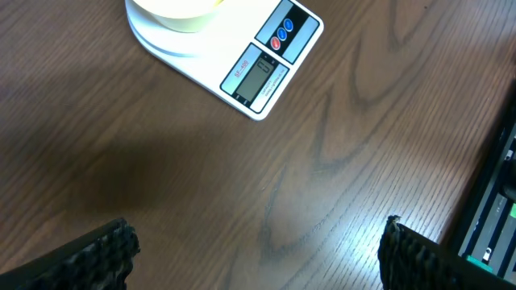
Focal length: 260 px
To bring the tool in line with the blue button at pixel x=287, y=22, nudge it right.
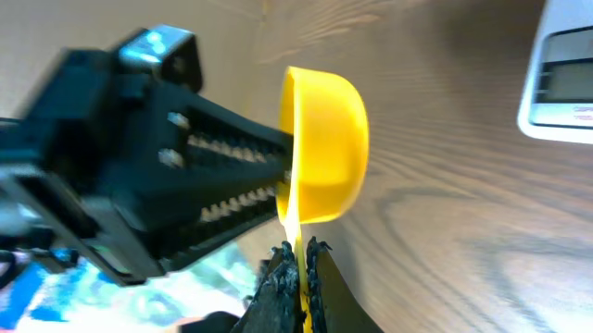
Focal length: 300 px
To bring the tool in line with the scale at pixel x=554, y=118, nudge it right.
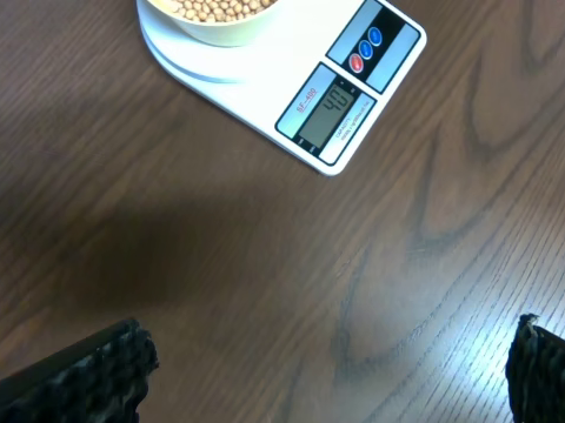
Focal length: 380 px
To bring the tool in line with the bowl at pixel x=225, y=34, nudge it left.
